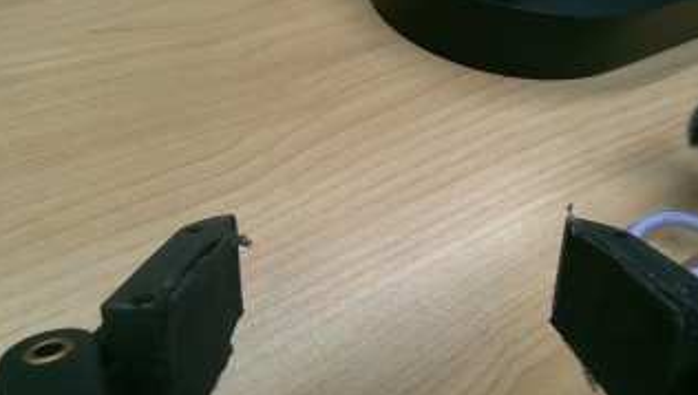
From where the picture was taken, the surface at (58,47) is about 212 mm away.
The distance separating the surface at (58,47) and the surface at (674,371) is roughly 244 mm.
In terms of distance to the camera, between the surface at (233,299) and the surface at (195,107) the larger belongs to the surface at (195,107).
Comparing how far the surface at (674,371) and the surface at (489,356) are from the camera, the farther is the surface at (489,356).
